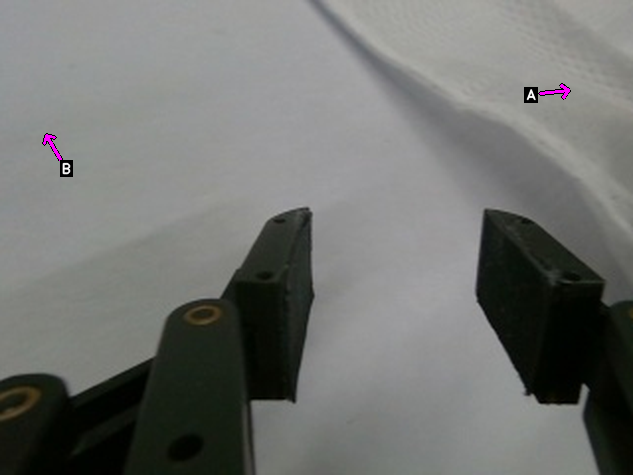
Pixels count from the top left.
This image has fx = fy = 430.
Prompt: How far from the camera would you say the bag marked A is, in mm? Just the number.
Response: 214

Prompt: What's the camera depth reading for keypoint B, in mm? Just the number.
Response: 145

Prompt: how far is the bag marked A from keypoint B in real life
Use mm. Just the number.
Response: 234

